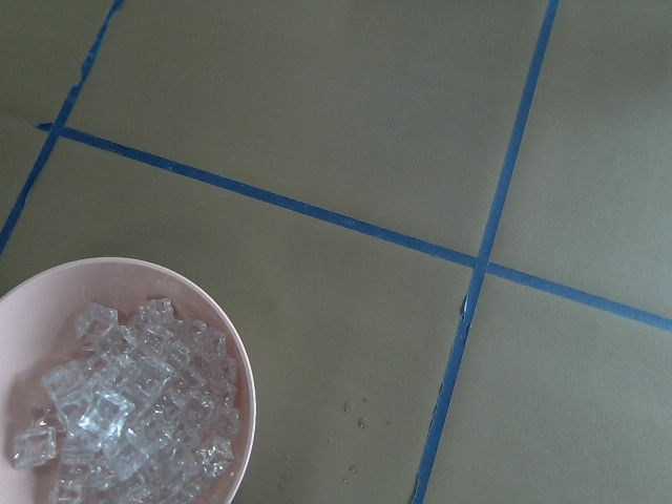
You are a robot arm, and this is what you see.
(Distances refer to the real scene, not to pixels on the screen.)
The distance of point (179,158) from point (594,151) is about 379 millimeters.
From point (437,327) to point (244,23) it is 338 millimeters.
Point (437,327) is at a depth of 411 millimeters.
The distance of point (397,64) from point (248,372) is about 316 millimeters.
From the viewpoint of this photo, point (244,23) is 468 millimeters away.
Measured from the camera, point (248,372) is 313 millimeters away.
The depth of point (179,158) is 440 millimeters.
